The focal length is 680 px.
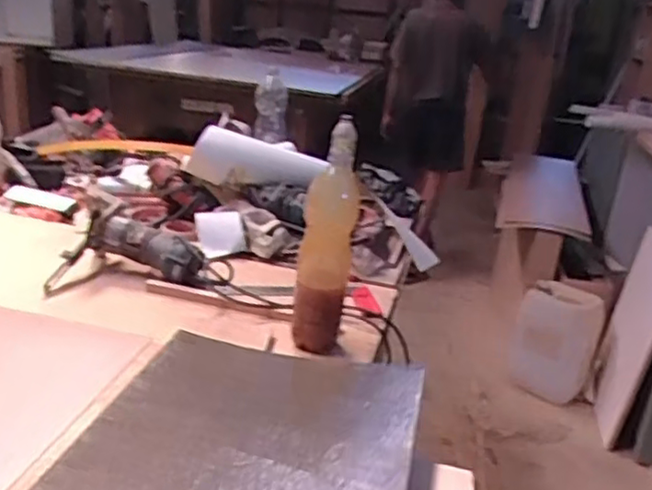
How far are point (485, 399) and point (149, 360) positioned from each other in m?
1.921

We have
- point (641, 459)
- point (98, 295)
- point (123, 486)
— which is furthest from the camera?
point (641, 459)

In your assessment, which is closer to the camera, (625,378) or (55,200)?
(55,200)

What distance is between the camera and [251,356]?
0.915 m

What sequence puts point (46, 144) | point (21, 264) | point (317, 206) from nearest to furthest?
1. point (317, 206)
2. point (21, 264)
3. point (46, 144)

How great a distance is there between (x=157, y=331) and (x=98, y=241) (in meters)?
0.249

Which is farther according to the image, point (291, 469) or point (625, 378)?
point (625, 378)

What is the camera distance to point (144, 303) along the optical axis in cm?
122.2

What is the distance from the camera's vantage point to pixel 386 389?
0.831 metres

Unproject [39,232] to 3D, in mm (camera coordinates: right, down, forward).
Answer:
(-635, -29, 1509)

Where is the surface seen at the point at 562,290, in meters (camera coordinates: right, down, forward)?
(0.970, 0.189, 2.791)

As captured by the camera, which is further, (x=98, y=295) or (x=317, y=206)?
(x=98, y=295)

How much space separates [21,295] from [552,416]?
195.5 cm

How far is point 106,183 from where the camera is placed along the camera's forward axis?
1751 mm

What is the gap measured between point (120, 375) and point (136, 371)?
0.067 ft

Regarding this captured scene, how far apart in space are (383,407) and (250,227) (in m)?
0.775

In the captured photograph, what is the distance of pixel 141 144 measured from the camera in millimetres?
1763

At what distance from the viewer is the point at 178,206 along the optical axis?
162.6 centimetres

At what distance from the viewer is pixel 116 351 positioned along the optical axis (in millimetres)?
864

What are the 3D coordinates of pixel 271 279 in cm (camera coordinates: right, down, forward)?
(-11.0, 6.9, 137.8)

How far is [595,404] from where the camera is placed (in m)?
2.627

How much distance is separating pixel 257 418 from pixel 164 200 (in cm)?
95.0

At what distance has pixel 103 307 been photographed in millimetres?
1212
